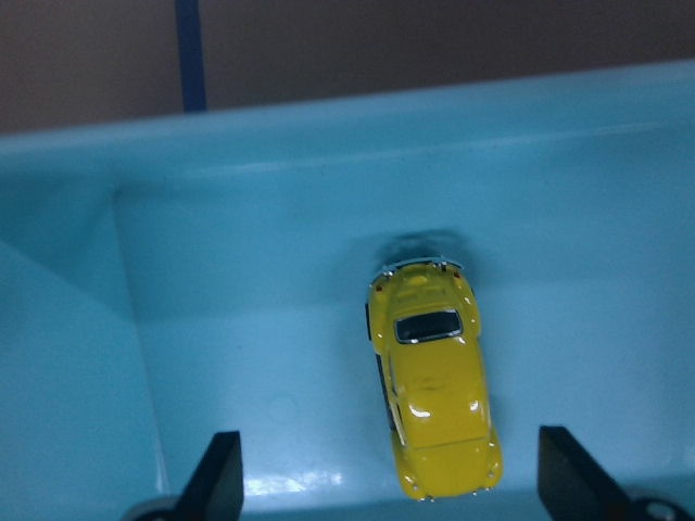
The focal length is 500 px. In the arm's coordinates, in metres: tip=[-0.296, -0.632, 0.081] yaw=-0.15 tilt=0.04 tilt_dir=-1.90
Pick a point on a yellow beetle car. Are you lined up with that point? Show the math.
Yellow beetle car: at (432, 378)
Going straight down, the gripper lands at: (380, 386)
Error right in the image ≈ 0.021 m
Error up in the image ≈ 0.006 m
Image right, in the arm's axes = (cos(yaw), sin(yaw)) = (cos(-0.15), sin(-0.15)) = (0.989, -0.149)
Image up, in the arm's axes = (-sin(yaw), cos(yaw)) = (0.149, 0.989)
Move = error right * image right + error up * image up = 0.021 * (0.989, -0.149) + 0.006 * (0.149, 0.989) = (0.022, 0.003) m
New position = tip + move = (-0.296, -0.632) + (0.022, 0.003) = (-0.274, -0.629) m
Distance to move = sqrt(0.022^2 + 0.003^2) = 0.022 m
Lined up (within 0.02 m)? 0.022 >= 0.02, so no
